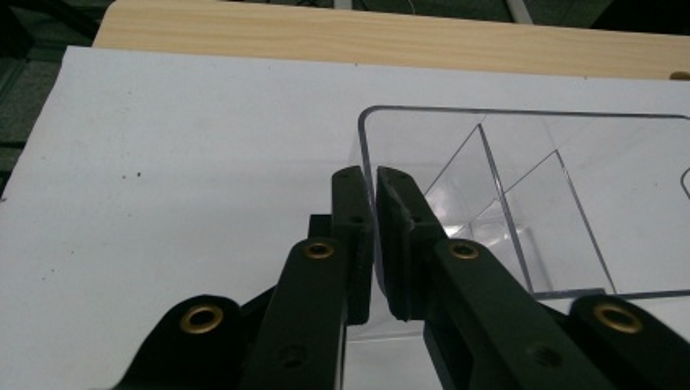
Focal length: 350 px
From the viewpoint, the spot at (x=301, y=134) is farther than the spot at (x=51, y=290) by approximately seven centimetres.
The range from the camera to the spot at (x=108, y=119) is twenty-two centimetres.
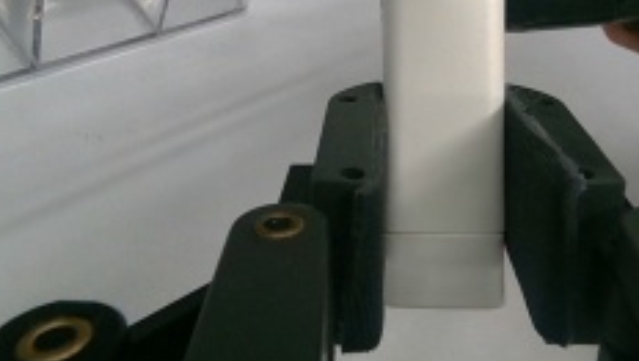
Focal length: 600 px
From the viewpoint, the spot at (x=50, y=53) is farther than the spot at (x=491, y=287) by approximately nine centimetres.
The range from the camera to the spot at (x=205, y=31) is twenty-two centimetres.
